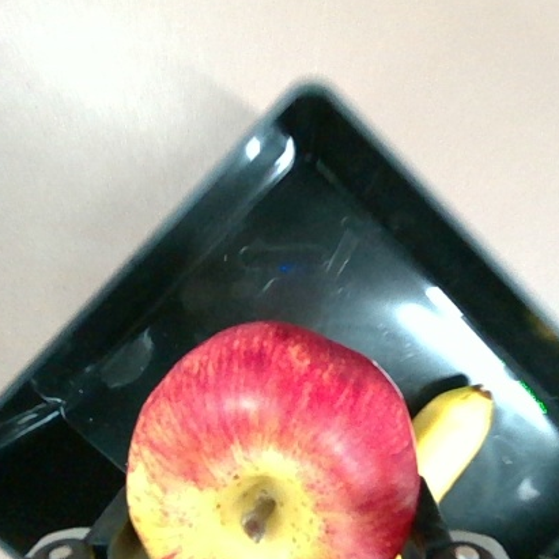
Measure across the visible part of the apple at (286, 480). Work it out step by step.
Actual size ≈ 7.0 cm
Edge pixels: (133, 430), (411, 522)
Size in the image = √((411 − 133)² + (522 − 430)²) = 293 px
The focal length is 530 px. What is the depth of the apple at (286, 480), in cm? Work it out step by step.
Depth = focal length × actual size ÷ size in the image = 530 × 7.0 ÷ 293 = 12.7 cm
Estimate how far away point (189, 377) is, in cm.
12.1
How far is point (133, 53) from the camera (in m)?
0.302
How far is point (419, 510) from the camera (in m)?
0.133
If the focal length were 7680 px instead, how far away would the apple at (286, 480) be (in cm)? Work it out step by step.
Depth = focal length × actual size ÷ size in the image = 7680 × 7.0 ÷ 293 = 183.5 cm
